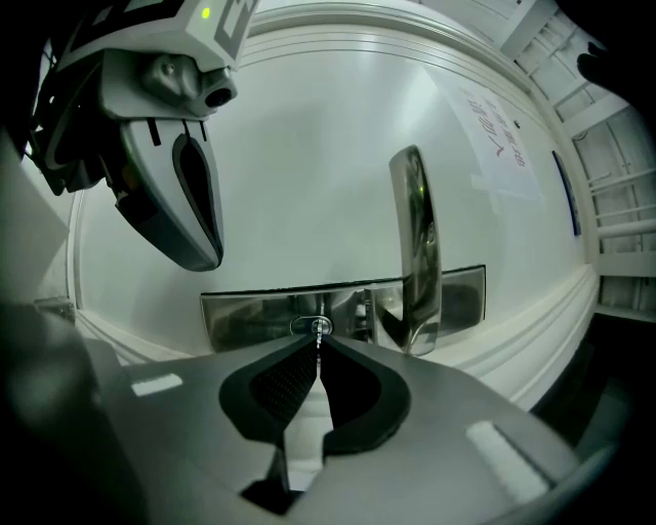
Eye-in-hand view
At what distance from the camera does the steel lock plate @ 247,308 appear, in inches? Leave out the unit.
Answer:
5
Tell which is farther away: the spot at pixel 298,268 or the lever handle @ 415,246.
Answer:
spot at pixel 298,268
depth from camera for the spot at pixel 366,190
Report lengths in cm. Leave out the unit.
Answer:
15
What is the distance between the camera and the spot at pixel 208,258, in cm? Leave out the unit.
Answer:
9
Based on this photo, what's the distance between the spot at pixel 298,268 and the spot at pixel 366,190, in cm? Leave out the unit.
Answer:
11
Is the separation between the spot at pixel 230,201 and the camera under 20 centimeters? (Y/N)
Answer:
Y
